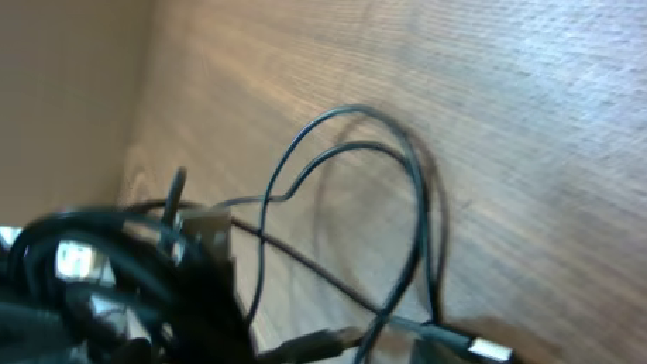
Prompt: Where along the depth axis is the point at (89,296), counting from the camera in metres? Round it. Digits only.
Response: 0.12

Prompt: For this image, determine the depth of the point at (288,191). (Unit: metres) Round it. Digits only.
Response: 0.28

Prompt: Tell me if the point at (463,41) is beyond 0.44 m from the camera.
Response: no

Prompt: Find the distance between the point at (591,282) and the point at (463,41). (Unit: metres) Round it. Digits only.
Response: 0.10

Prompt: Length of the straight line joining the point at (377,74) and the point at (288,191) in metres? Round it. Digits only.
Response: 0.10

